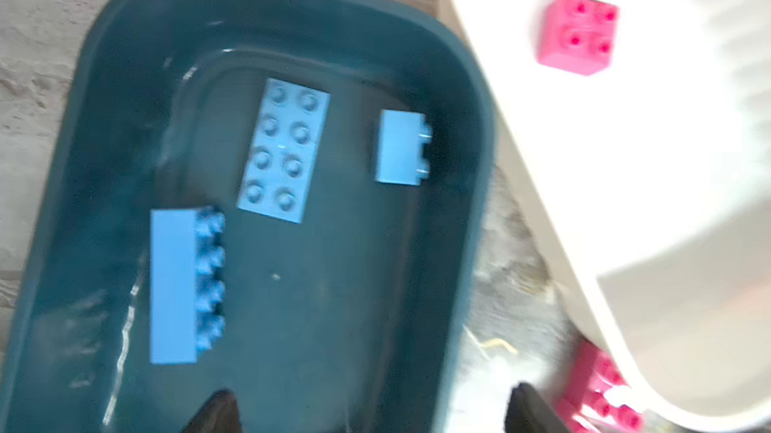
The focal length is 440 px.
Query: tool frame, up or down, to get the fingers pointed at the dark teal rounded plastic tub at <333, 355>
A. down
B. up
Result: A.
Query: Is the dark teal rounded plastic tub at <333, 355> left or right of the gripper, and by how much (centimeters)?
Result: Left: 1.7cm.
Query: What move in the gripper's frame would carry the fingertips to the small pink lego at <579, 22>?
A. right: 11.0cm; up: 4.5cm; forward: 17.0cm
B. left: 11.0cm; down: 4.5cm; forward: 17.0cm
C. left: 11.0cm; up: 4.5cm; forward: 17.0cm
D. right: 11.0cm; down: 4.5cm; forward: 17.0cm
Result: A.
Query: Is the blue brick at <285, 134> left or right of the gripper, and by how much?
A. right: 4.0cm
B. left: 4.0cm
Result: B.
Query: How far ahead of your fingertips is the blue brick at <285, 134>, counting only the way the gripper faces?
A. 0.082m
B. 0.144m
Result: B.
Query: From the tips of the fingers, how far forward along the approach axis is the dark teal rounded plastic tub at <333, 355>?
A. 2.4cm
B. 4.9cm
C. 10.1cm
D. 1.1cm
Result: C.
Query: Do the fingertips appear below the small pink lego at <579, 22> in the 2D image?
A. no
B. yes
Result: B.
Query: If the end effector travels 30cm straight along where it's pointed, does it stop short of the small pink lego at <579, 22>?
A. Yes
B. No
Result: B.
